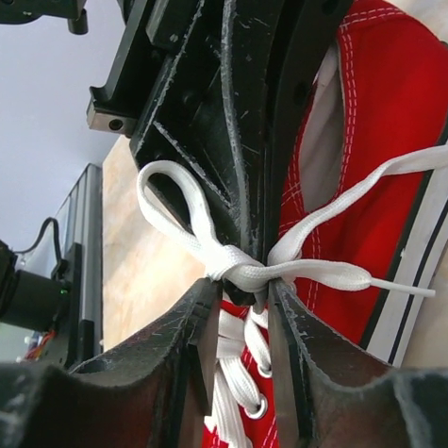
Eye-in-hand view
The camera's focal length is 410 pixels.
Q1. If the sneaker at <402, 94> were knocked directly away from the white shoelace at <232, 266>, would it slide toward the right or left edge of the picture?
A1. right

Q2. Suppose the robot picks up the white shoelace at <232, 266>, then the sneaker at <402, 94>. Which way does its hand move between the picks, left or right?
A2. right

